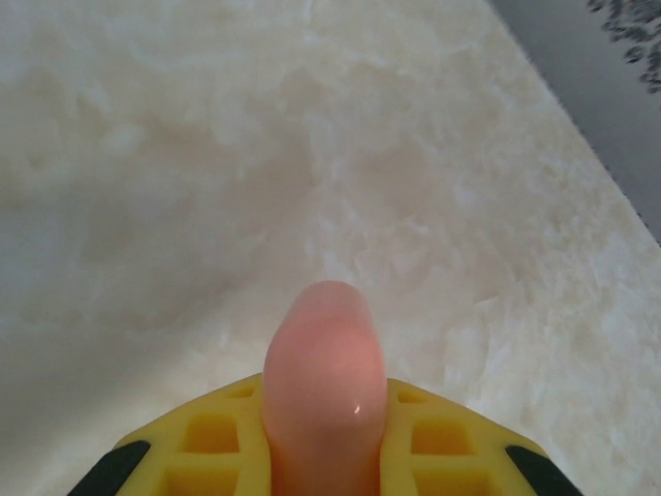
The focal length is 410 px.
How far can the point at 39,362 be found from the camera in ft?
0.467

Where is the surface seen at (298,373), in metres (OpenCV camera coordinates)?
(-0.004, 0.019, 0.064)

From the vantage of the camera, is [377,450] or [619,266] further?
[619,266]

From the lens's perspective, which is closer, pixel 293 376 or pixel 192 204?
pixel 293 376

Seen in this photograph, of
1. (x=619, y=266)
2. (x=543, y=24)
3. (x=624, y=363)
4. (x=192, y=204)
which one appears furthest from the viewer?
(x=543, y=24)

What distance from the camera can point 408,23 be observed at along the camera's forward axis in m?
0.307

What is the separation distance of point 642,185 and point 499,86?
0.207 meters

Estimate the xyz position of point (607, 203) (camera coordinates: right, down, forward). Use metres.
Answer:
(0.245, -0.042, 0.347)

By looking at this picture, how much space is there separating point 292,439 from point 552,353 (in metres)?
0.248

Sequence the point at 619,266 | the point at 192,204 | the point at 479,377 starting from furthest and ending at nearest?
the point at 619,266, the point at 479,377, the point at 192,204

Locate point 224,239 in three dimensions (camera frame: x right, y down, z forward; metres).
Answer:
(-0.046, -0.006, 0.187)

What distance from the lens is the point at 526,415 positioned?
230 millimetres

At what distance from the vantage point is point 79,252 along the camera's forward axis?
0.159 m

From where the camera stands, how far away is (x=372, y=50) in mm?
278

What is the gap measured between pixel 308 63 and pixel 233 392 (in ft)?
0.726

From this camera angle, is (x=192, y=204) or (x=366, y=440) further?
(x=192, y=204)

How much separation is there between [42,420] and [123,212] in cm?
8.3

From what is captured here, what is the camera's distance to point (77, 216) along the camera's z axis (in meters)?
0.163

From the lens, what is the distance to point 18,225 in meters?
0.153

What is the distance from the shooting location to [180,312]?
168 millimetres

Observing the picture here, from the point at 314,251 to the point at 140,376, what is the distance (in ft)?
0.314

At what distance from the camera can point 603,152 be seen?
0.421 m

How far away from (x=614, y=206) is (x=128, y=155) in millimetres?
379
